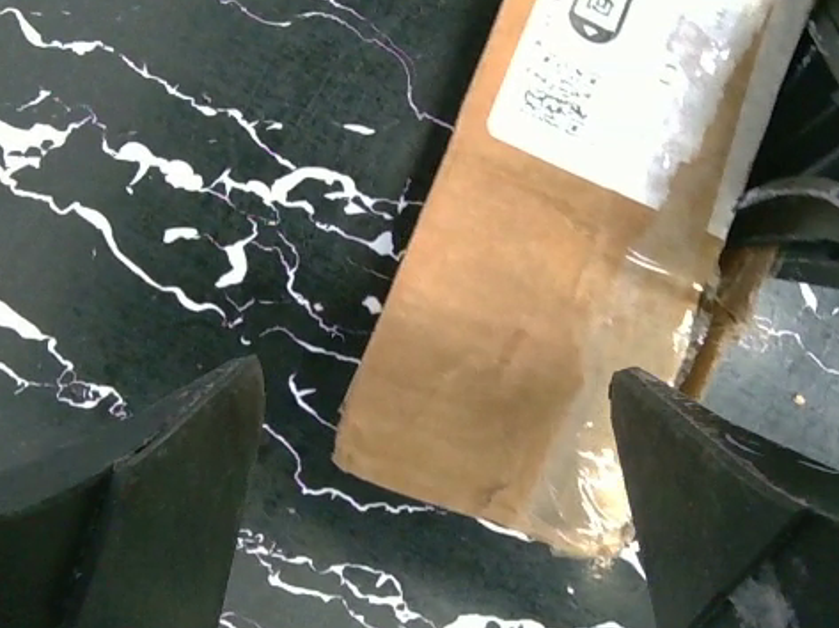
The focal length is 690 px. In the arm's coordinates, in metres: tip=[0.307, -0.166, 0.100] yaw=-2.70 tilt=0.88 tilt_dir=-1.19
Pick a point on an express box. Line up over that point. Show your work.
Express box: at (589, 236)
Where the gripper would land: (438, 381)
Offset right in the picture ≈ 0.035 m
Offset up in the picture ≈ 0.033 m
Picture right, in the arm's axes = (cos(yaw), sin(yaw)) = (cos(-2.70), sin(-2.70)) = (-0.904, -0.427)
Picture up, in the arm's axes = (-sin(yaw), cos(yaw)) = (0.427, -0.904)
Move = offset right * picture right + offset up * picture up = 0.035 * (-0.904, -0.427) + 0.033 * (0.427, -0.904) = (-0.018, -0.045) m
New position = tip + move = (0.307, -0.166) + (-0.018, -0.045) = (0.289, -0.211) m
Distance to move = sqrt((-0.018)^2 + (-0.045)^2) = 0.048 m
Lined up to begin with (within 0.02 m)? 0.048 >= 0.02, so no
